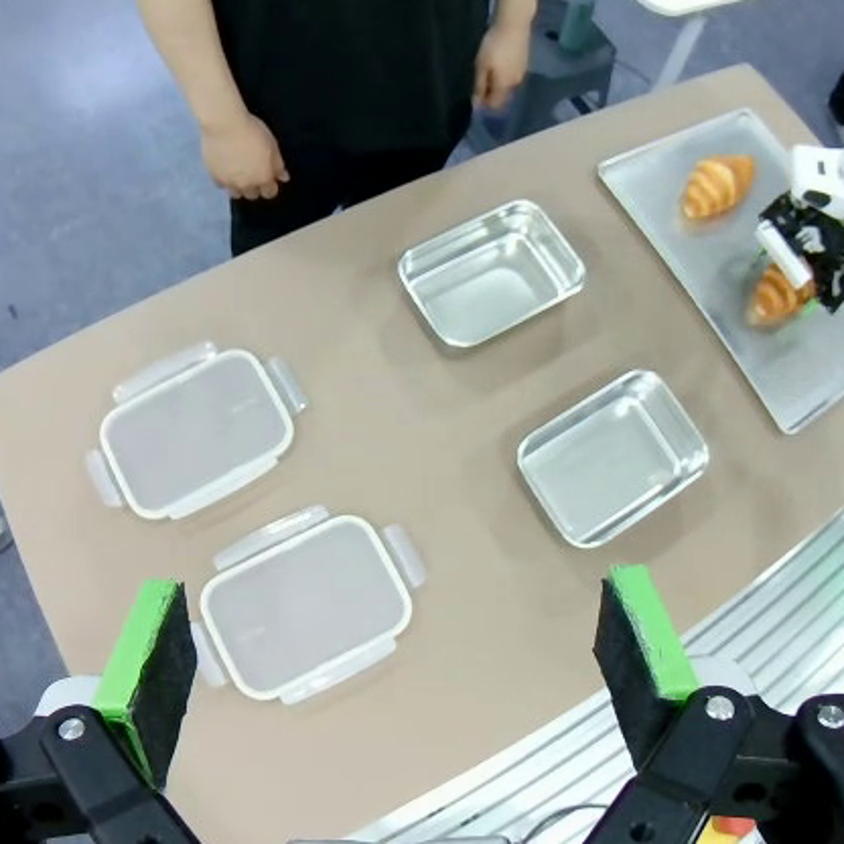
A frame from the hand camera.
the lid at [317, 599] width, estimated: 13.1cm
the container at [613, 457] distance from viewpoint: 75.6cm
the container at [613, 457]–the golden croissant at [723, 179] distance: 39.2cm
